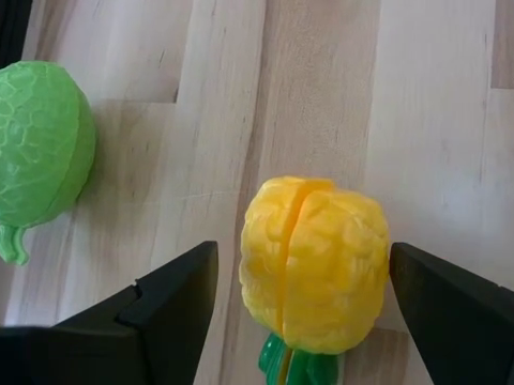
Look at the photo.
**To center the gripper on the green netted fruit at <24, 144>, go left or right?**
That's left.

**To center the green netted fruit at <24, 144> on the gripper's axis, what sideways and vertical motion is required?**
You'd move 0.103 meters left and 0.030 meters up.

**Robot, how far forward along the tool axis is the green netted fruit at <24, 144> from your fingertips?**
It's 0.029 meters.

